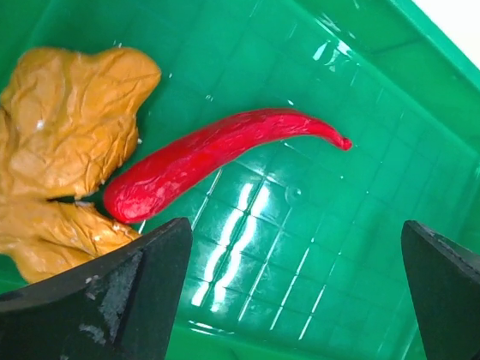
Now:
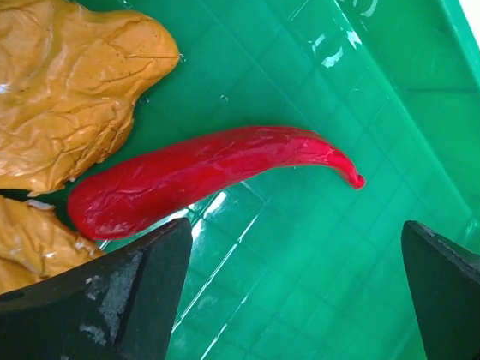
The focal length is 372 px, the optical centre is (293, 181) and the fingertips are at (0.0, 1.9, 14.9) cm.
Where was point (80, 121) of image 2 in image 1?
[97, 137]
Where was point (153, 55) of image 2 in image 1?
[138, 76]
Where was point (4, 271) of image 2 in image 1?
[70, 255]
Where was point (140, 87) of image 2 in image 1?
[135, 102]
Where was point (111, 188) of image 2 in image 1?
[130, 182]
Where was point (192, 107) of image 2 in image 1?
[184, 109]
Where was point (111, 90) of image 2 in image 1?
[114, 109]
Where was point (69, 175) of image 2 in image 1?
[99, 179]
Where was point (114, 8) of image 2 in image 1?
[107, 47]
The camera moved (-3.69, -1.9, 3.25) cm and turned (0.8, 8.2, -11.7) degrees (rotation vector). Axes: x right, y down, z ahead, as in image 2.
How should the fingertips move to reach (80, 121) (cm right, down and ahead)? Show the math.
Same point in image 1: (97, 137)
Lens distortion: small
With the camera's turn undone = (97, 137) rotated by (-0.8, -8.2, 11.7) degrees = (38, 91)
Disparity in x = 38 - 80 = -42 px
Pixels from centre = 38 - 293 = -255 px
Depth = (focal length × move right - pixels from centre × move ahead) / disparity = (372 × (-3.69) - (-255) × 3.25) / (-42) = (-1372.68 - (-828.75)) / (-42) = -543.93 / (-42) = 13.0 cm
Right of the camera = (x - centre x) × depth / focal length = (80 - 293) × 13.0 / 372 = -7.4 cm
Down from the camera = (y - centre y) × depth / focal length = (121 - 181) × 13.0 / 372 = -2.1 cm
From the fingertips = (right, down, depth) - fingertips = (-7.4, -2.1, 13.0) - (0.0, 1.9, 14.9) = (-7.4, -4.0, -1.9) cm
Would closing now pinch that exact spot? no
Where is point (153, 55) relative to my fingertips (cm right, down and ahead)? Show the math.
Same point in image 1: (138, 76)
Lens distortion: small
With the camera's turn undone = (138, 76) rotated by (-0.8, -8.2, 11.7) degrees = (99, 38)
Disparity in x = 99 - 153 = -54 px
Pixels from centre = 99 - 293 = -194 px
Depth = (focal length × move right - pixels from centre × move ahead) / disparity = (372 × (-3.69) - (-194) × 3.25) / (-54) = (-1372.68 - (-630.5)) / (-54) = -742.18 / (-54) = 13.7 cm
Right of the camera = (x - centre x) × depth / focal length = (153 - 293) × 13.7 / 372 = -5.2 cm
Down from the camera = (y - centre y) × depth / focal length = (55 - 181) × 13.7 / 372 = -4.6 cm
From the fingertips = (right, down, depth) - fingertips = (-5.2, -4.6, 13.7) - (0.0, 1.9, 14.9) = (-5.2, -6.5, -1.2) cm
Would closing now pinch that exact spot? no
